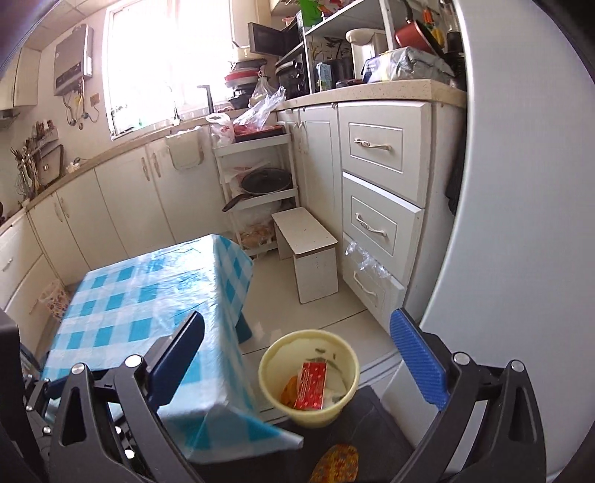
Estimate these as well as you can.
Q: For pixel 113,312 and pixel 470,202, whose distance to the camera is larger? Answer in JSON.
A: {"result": "pixel 113,312"}
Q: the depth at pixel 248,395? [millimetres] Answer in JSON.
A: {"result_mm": 391}
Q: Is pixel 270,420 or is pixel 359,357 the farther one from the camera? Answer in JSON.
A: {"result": "pixel 359,357"}
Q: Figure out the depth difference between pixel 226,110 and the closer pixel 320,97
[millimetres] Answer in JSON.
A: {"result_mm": 465}
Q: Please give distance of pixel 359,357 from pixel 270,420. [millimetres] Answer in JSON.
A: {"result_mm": 365}
